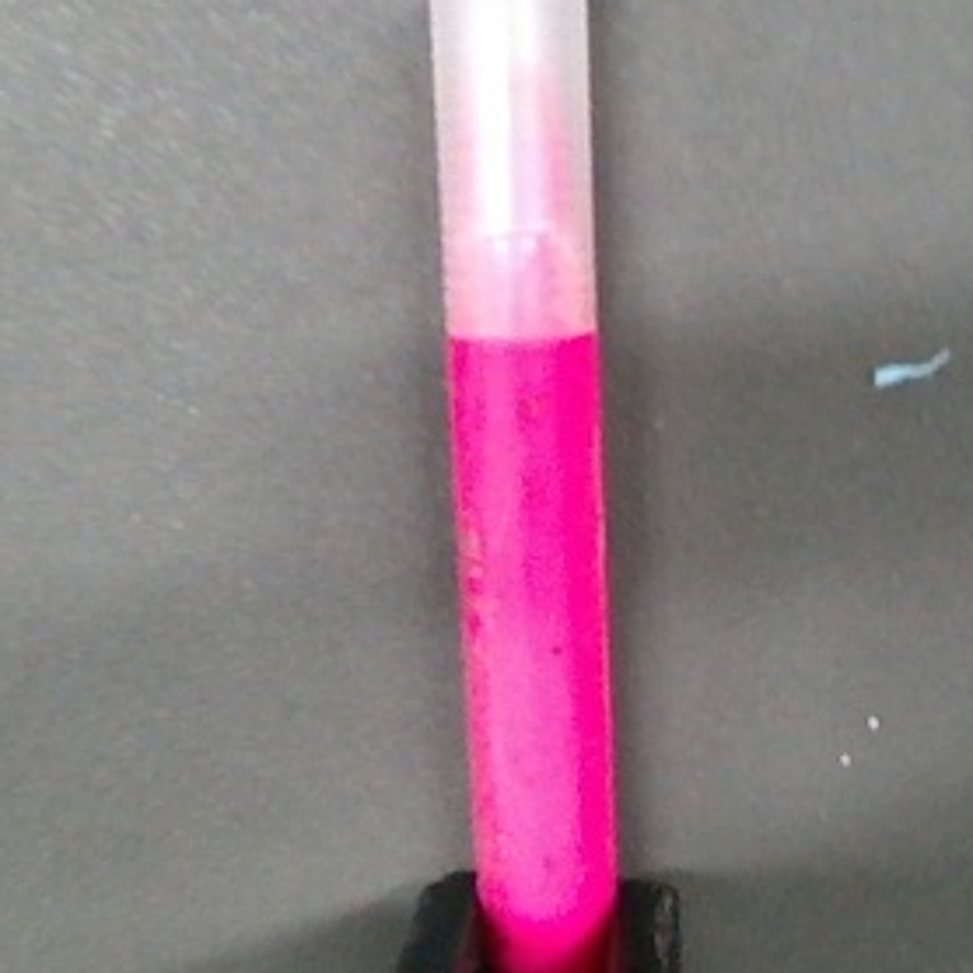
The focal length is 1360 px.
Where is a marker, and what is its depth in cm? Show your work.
Location: (533, 673)
Edge pixels: (460, 573), (607, 570)
Size in the image = sqrt((607 - 460)^2 + (573 - 570)^2) = 147 px
Physical size ≈ 1.5 cm
Depth = focal length * physical size / size in the image = 1360 * 1.5 / 147 = 13.9 cm
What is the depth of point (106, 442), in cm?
15.0
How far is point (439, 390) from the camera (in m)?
0.15
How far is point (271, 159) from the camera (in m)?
0.14
